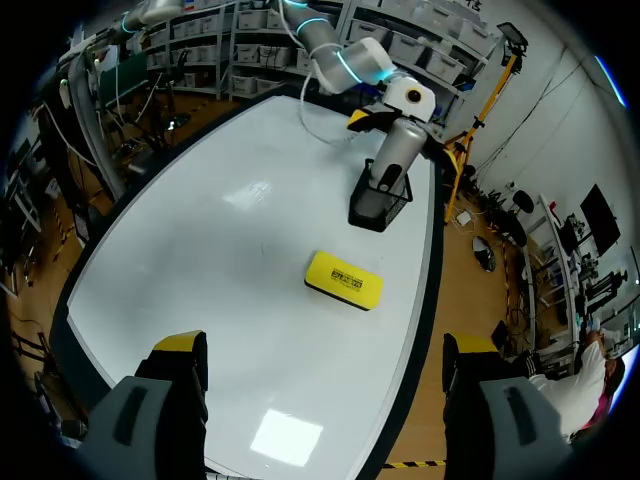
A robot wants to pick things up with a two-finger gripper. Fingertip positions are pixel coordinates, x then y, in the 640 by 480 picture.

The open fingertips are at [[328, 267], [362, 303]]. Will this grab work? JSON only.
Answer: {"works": false, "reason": "too_narrow"}

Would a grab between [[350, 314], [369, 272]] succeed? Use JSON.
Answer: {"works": true}

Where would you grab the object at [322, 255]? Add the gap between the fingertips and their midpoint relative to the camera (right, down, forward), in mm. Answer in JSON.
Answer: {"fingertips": [[336, 311], [348, 260]], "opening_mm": 85, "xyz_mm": [27, 59, 307]}

